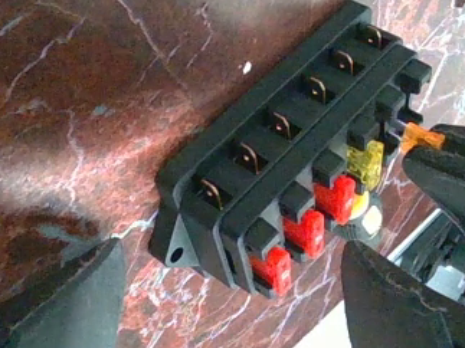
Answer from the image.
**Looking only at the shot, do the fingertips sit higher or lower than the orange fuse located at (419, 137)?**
lower

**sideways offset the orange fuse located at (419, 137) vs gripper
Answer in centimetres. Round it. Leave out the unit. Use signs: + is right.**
+6

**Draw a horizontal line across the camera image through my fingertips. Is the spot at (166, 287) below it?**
yes

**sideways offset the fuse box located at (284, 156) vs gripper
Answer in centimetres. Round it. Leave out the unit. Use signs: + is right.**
+2

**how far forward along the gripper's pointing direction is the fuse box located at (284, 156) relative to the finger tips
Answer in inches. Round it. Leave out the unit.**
1

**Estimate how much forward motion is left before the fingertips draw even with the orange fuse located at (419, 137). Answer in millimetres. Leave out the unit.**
41

